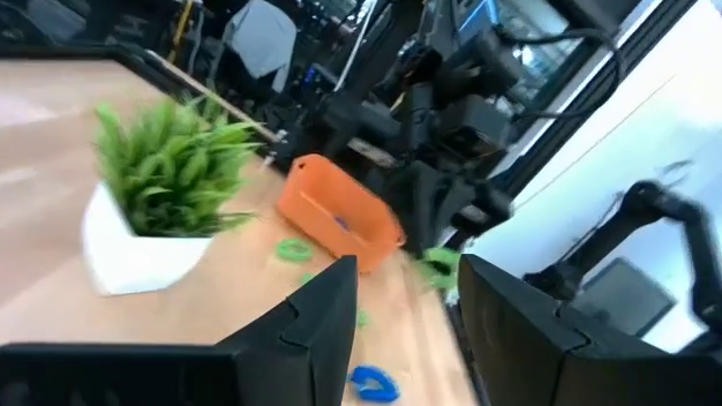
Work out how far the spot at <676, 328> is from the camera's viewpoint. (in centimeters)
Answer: 242.6 centimeters
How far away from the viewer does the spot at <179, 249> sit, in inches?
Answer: 11.4 inches
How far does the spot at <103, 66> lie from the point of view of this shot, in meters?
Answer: 0.601 meters
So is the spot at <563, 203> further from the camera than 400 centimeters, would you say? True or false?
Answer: False
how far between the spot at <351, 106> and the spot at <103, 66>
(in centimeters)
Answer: 40.7 centimeters
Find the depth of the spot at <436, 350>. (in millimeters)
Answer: 530 millimeters
